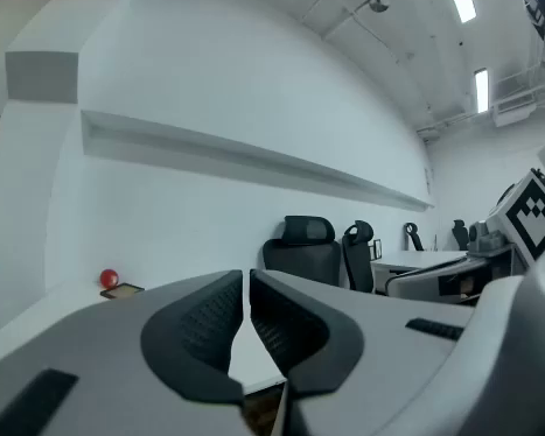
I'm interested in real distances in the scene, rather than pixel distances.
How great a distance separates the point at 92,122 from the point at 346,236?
1710 millimetres

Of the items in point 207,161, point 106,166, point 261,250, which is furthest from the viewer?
point 261,250

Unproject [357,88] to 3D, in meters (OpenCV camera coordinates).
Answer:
(1.109, -1.536, 1.729)

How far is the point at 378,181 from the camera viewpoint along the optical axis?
5.636 feet

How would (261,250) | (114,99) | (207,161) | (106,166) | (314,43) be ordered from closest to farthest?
(114,99) → (106,166) → (207,161) → (261,250) → (314,43)

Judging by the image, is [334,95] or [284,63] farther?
[334,95]

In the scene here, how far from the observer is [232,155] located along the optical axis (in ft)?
3.181

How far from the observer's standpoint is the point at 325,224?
46.93 inches

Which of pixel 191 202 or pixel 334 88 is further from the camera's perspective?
pixel 334 88

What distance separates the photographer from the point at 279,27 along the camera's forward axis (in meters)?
1.055

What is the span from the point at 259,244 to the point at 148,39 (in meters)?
1.349

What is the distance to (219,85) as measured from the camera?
2.433 ft

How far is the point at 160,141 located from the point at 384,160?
224.7cm

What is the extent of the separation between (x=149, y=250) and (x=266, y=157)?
83.1 centimetres

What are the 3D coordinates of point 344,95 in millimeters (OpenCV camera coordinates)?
(784, -1217, 1491)

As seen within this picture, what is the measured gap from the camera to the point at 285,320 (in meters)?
0.080

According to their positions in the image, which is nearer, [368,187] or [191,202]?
[191,202]

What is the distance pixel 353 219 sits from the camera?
1.676 metres

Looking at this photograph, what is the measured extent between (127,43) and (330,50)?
2132 mm

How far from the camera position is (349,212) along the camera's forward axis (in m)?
1.640

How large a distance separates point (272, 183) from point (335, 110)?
0.937m

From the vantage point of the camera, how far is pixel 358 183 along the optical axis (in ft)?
5.469

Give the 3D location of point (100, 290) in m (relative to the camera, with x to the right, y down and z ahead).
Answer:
(-0.693, 0.345, 0.527)
